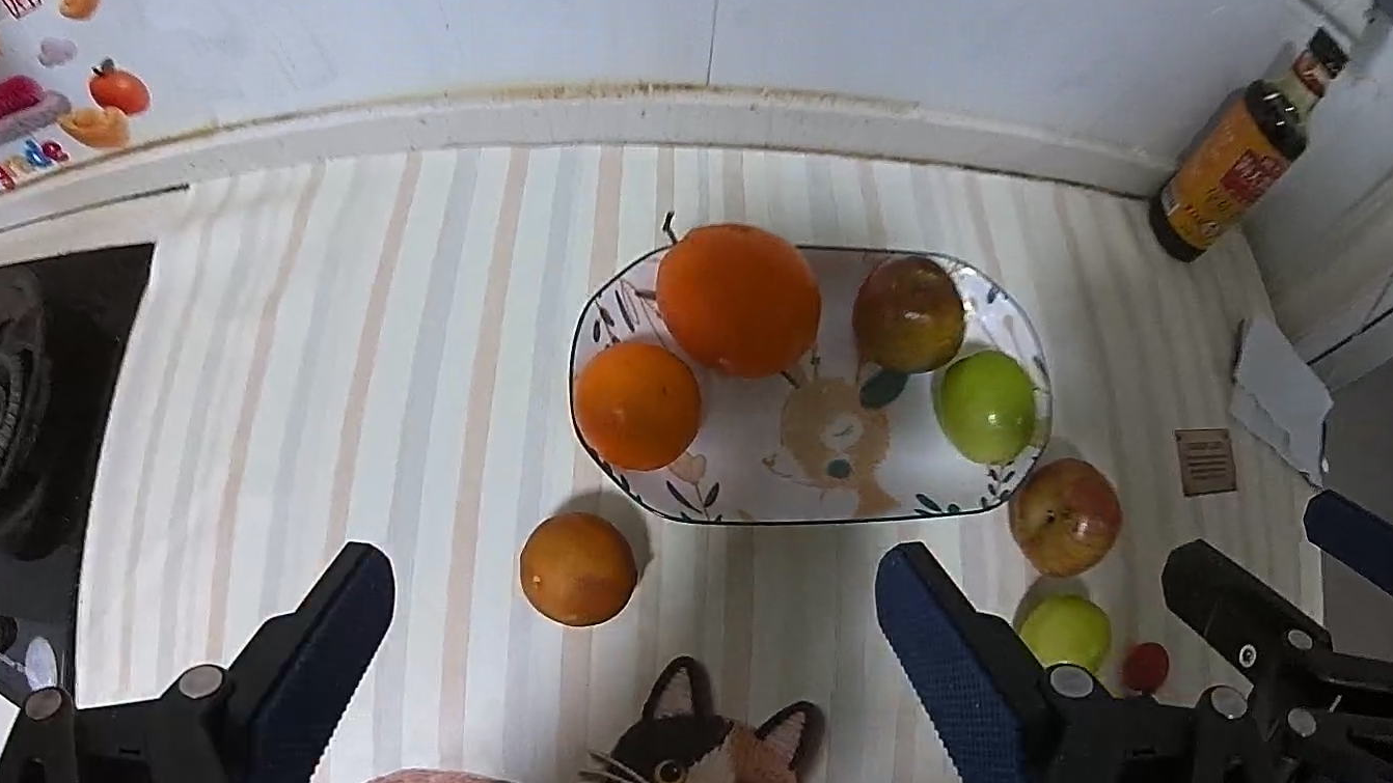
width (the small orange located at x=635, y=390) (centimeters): 5.9
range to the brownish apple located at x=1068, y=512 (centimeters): 26.2
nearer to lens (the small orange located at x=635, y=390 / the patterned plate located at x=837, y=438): small orange
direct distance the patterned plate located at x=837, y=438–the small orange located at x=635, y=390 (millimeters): 120
